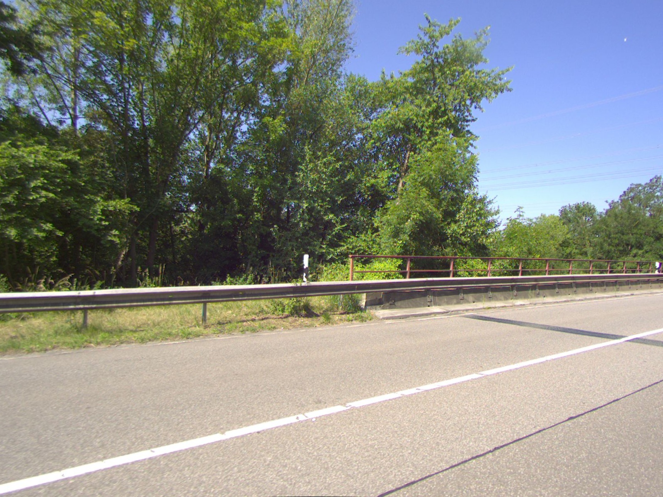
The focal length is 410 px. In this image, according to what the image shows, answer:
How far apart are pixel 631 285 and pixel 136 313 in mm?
21094

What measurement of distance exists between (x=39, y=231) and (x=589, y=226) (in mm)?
74412

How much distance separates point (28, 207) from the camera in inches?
375

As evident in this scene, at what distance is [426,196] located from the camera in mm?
17697

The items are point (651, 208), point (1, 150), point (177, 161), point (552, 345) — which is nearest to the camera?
point (552, 345)

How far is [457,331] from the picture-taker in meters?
7.82

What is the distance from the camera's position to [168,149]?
53.9ft

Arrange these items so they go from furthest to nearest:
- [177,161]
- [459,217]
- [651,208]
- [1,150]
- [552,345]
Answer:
[651,208], [177,161], [459,217], [1,150], [552,345]

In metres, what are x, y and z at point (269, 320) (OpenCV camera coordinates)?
(-1.23, 1.37, 8.04)

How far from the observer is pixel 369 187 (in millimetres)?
20889

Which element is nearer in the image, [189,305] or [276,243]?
[189,305]

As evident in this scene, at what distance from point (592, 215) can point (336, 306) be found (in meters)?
63.4

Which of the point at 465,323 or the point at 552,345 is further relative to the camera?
the point at 465,323

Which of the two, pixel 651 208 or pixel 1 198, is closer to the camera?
pixel 1 198

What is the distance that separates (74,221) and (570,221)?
223 ft

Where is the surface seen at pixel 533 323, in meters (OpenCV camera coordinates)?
(4.38, 1.56, 8.98)

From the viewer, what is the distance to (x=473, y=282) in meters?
12.2

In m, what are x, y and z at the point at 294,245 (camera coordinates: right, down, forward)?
(-1.62, -0.12, 17.76)

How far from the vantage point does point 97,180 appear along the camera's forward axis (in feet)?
46.6

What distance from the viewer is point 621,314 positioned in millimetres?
10456

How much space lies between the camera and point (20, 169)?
30.2 feet

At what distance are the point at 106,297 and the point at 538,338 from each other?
7520 mm

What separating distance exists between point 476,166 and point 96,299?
609 inches
